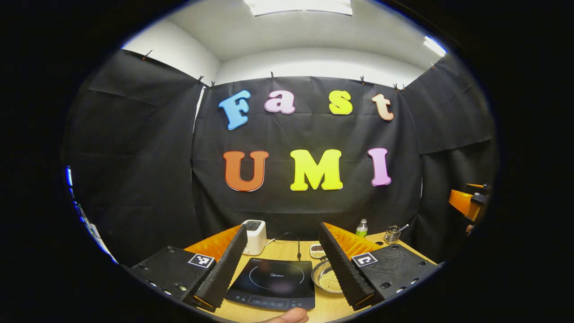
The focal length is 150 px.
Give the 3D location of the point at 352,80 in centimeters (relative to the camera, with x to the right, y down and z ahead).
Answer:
(60.4, -84.2, 97.6)

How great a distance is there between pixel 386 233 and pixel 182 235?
4.470ft

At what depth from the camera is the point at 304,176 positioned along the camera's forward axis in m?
0.894

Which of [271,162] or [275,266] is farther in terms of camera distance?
[271,162]

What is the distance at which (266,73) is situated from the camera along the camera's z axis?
1.231m

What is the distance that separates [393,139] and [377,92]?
1.743 ft

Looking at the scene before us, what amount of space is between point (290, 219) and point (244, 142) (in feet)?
2.117

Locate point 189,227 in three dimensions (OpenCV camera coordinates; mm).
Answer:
(-698, 531, 782)

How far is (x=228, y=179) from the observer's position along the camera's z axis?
900 millimetres

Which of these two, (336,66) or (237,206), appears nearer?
(237,206)

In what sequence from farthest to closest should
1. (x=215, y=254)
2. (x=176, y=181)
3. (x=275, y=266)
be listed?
(x=176, y=181) → (x=275, y=266) → (x=215, y=254)

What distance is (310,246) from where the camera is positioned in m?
0.642

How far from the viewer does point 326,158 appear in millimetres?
901

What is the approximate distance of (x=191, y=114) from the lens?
88.8 centimetres

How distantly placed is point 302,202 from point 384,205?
1.866ft

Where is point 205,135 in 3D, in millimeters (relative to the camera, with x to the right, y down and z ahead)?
(-598, -239, 935)

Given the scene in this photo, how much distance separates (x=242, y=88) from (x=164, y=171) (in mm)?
913

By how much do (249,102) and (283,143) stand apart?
450mm

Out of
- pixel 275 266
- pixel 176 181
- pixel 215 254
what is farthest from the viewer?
pixel 176 181

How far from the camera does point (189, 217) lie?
80.7 cm

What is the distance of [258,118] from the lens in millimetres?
949

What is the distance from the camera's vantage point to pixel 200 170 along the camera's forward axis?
2.981 feet
